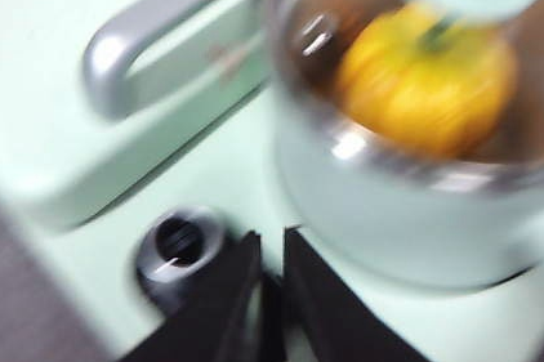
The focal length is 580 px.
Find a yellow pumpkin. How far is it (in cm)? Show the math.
Position in the image: (433, 93)
Endpoints: (357, 38), (499, 117)
Apparent size = sqrt((499 - 357)**2 + (117 - 38)**2) = 162 px
Actual size ~ 7.5 cm
Distance = focal length * actual size / apparent size = 580 * 7.5 / 162 = 26.9 cm
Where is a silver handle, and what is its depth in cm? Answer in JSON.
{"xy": [121, 40], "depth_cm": 25.8}
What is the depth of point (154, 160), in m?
0.292
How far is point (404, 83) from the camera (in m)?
0.263
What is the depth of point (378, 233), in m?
0.233
